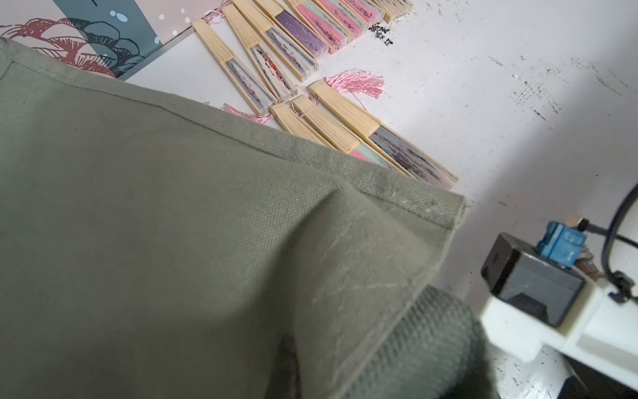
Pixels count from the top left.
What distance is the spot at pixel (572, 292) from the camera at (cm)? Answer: 14.9 cm
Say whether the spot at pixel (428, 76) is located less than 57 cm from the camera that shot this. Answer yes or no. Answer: Yes
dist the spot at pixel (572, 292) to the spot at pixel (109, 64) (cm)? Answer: 57.6 cm
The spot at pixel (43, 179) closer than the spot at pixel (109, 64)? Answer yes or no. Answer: Yes
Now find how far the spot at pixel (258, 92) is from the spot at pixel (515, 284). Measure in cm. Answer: 36.0 cm
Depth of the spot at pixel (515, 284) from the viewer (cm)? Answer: 15.1 cm
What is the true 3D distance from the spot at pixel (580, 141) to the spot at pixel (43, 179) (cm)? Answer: 50.1 cm
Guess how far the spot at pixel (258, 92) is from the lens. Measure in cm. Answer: 41.9 cm
